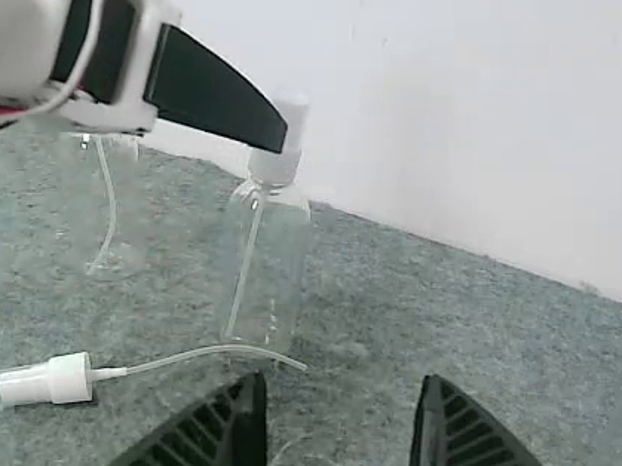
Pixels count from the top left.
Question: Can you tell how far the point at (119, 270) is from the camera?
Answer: roughly 14.6 inches

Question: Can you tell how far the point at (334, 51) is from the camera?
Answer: roughly 16.7 inches

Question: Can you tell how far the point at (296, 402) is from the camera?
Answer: roughly 11.9 inches

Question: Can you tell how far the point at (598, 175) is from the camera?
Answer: roughly 15.0 inches

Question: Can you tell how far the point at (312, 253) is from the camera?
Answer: roughly 15.8 inches

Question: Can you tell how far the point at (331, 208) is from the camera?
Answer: roughly 17.5 inches

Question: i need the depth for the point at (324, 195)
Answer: roughly 18.7 inches

